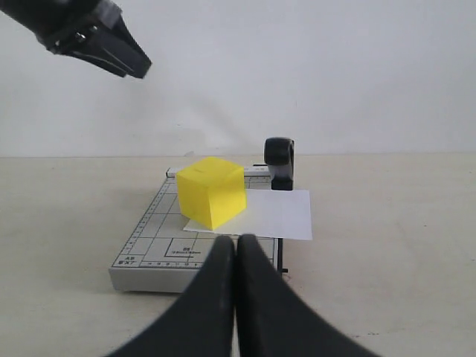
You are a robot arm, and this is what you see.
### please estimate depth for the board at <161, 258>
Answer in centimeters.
~39.4 cm

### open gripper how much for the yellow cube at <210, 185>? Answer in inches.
~3.3 in

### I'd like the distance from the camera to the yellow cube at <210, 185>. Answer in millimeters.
~410 mm

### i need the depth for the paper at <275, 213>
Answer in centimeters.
~45.0 cm

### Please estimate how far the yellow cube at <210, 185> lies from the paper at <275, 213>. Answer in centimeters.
~9.4 cm

